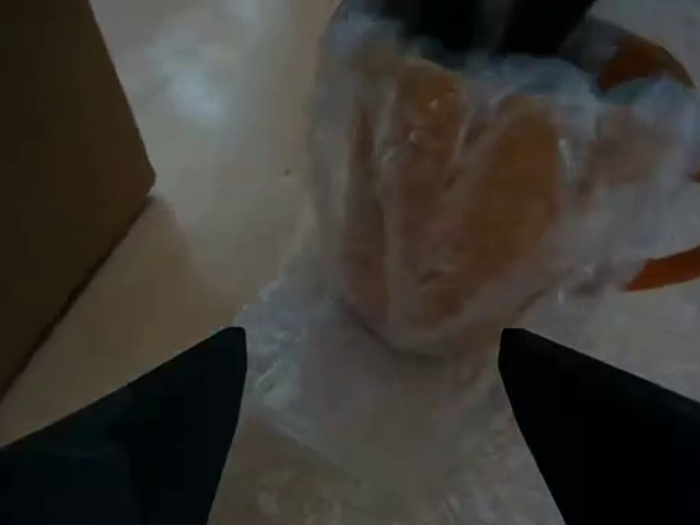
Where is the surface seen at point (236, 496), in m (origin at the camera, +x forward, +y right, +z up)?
(0.148, -0.036, -0.075)

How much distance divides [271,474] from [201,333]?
6.6cm

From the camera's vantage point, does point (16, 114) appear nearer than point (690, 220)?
Yes

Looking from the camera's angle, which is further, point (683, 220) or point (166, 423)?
point (683, 220)

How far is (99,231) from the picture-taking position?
21.0cm

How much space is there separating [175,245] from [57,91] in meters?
0.082

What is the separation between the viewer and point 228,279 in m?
0.211

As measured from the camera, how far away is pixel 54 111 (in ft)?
0.559

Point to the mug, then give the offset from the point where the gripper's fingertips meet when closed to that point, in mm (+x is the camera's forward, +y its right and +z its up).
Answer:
(471, 204), offset (0, 23, 33)

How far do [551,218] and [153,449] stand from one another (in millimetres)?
91

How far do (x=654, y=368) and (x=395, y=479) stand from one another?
4.21 inches

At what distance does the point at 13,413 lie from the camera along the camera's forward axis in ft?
0.550

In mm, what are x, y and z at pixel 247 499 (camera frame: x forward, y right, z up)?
(148, -33, -75)

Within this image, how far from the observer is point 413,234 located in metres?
0.122

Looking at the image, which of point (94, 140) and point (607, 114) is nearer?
point (607, 114)

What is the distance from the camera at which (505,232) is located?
111 mm

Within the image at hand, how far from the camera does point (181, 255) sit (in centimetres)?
22.0

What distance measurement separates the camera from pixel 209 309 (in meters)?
0.199
